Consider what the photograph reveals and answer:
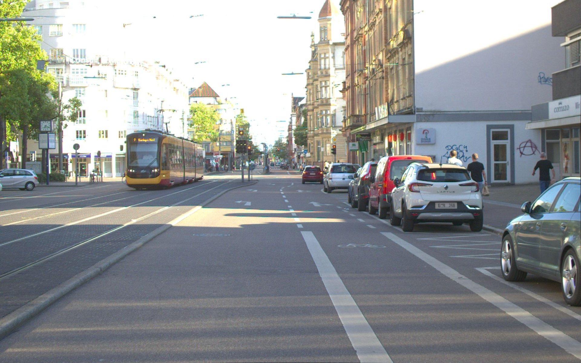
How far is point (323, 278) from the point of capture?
14236 millimetres

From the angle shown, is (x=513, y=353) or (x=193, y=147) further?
(x=193, y=147)

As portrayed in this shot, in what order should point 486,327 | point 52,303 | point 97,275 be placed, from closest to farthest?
point 486,327, point 52,303, point 97,275

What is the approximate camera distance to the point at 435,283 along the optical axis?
13859 mm

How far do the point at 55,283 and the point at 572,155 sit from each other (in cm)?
3949

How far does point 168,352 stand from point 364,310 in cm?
320

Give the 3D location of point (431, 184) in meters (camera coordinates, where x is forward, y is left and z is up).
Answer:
(23.08, -3.17, -0.14)

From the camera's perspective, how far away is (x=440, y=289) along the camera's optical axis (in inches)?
517

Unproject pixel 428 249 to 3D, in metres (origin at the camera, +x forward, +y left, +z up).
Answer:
(19.52, -2.64, -1.34)

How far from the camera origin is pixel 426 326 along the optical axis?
393 inches

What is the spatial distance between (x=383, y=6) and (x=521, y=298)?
64.3m

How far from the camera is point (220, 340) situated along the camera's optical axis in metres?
9.02

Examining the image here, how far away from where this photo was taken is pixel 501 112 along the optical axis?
5396cm

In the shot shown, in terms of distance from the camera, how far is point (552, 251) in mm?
12135

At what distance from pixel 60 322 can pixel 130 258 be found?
642cm

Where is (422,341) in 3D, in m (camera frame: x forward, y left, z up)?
(9.11, -1.18, -1.43)

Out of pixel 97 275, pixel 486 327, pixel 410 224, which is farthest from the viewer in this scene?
pixel 410 224

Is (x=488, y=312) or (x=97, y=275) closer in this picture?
(x=488, y=312)

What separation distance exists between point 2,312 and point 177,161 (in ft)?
166

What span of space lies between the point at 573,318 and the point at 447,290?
8.43ft

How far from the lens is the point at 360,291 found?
12.8 metres

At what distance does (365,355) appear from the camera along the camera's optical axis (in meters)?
8.36

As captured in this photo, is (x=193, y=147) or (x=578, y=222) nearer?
(x=578, y=222)
